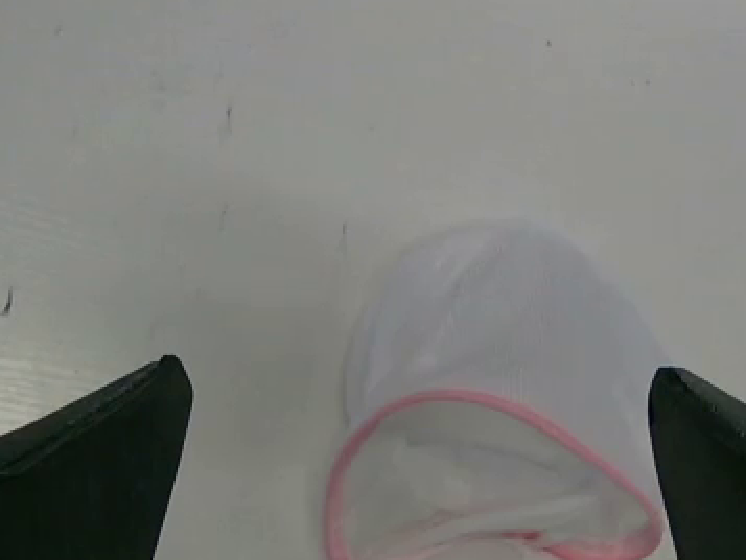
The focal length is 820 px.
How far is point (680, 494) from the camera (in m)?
0.133
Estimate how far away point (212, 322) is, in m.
0.402
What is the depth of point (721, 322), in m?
0.547
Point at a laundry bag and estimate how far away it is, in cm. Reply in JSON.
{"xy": [467, 393], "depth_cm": 41.0}
